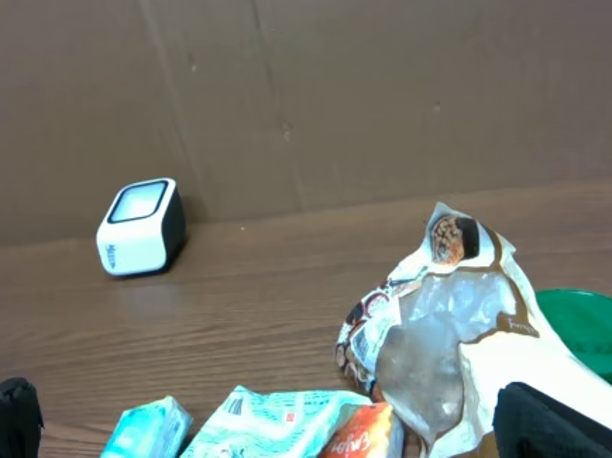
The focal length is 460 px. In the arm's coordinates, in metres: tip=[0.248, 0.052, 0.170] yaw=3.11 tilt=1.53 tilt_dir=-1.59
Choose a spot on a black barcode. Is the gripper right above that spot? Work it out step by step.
Black barcode: pixel (233, 407)
Spot straight below the gripper: below the picture
Error right in the picture ≈ -0.069 m
Error up in the picture ≈ 0.158 m
Picture right, in the arm's axes = (cos(yaw), sin(yaw)) = (cos(3.11), sin(3.11)) = (-1.000, 0.032)
Picture up, in the arm's axes = (-sin(yaw), cos(yaw)) = (-0.032, -1.000)
Move = error right · picture right + error up · picture up = -0.069 · (-1.000, 0.032) + 0.158 · (-0.032, -1.000) = (0.064, -0.160) m
New position = tip + move = (0.248, 0.052) + (0.064, -0.160) = (0.312, -0.108) m
Distance to move = √(0.064² + (-0.160)²) = 0.172 m
Lined up (within 0.02 m)? 0.172 ≥ 0.02, so no
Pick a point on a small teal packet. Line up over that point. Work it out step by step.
Small teal packet: pixel (151, 429)
Spot straight below the gripper: below the picture
Error right in the picture ≈ -0.118 m
Error up in the picture ≈ 0.138 m
Picture right, in the arm's axes = (cos(yaw), sin(yaw)) = (cos(3.11), sin(3.11)) = (-1.000, 0.032)
Picture up, in the arm's axes = (-sin(yaw), cos(yaw)) = (-0.032, -1.000)
Move = error right · picture right + error up · picture up = -0.118 · (-1.000, 0.032) + 0.138 · (-0.032, -1.000) = (0.114, -0.142) m
New position = tip + move = (0.248, 0.052) + (0.114, -0.142) = (0.362, -0.090) m
Distance to move = √(0.114² + (-0.142)²) = 0.182 m
Lined up before the move (within 0.02 m)? 0.182 ≥ 0.02, so no
